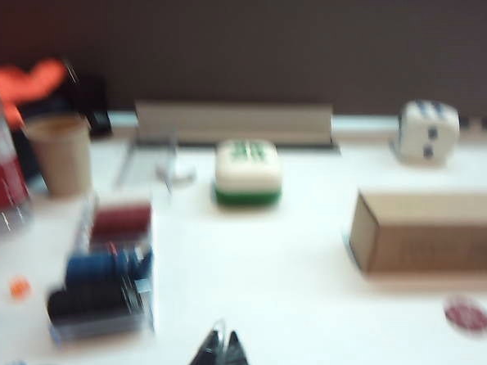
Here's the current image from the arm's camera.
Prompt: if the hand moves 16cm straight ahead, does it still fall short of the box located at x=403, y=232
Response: yes

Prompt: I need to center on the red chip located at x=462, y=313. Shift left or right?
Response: right

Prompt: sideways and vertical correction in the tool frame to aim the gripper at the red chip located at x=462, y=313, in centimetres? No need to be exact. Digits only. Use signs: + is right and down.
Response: (19, 17)

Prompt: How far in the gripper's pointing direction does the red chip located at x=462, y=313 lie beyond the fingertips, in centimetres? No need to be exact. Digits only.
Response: 18

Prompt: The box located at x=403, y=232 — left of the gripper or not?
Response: no

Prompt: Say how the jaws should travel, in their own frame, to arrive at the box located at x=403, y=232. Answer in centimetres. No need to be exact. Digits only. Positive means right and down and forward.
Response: (14, 12, 22)

